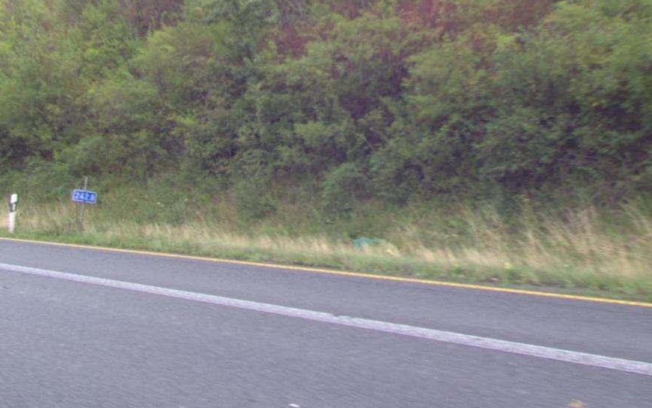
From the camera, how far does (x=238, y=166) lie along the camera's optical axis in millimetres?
18310

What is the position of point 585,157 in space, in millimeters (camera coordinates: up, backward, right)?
(790, -12710, 4470)

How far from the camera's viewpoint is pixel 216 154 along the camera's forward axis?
18980mm

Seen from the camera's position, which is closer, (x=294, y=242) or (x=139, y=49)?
(x=294, y=242)

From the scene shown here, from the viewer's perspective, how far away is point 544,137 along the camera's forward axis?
1272cm

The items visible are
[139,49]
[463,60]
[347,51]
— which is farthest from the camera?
[139,49]

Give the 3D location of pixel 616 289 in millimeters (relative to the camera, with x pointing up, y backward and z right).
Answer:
(-1001, -8994, 3513)

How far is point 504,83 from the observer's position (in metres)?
15.7

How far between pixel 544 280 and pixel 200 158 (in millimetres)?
11774

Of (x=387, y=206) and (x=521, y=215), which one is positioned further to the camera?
(x=387, y=206)

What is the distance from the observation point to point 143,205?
67.4ft

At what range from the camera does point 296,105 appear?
57.6ft

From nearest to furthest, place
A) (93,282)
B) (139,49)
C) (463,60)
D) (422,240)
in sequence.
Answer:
(93,282)
(422,240)
(463,60)
(139,49)

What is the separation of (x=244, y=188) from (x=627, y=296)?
10.3 meters

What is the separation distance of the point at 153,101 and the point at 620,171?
1353 cm

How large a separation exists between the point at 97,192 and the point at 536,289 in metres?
15.9

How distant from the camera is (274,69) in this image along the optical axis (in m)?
17.4

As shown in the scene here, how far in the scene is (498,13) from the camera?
1521 cm

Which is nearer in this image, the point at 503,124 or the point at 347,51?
the point at 503,124

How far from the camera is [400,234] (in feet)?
45.2

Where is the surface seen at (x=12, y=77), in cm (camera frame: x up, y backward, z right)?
(501, -3024, -1276)

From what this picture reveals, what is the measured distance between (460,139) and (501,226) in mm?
3146

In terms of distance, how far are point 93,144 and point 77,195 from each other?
82.5 inches
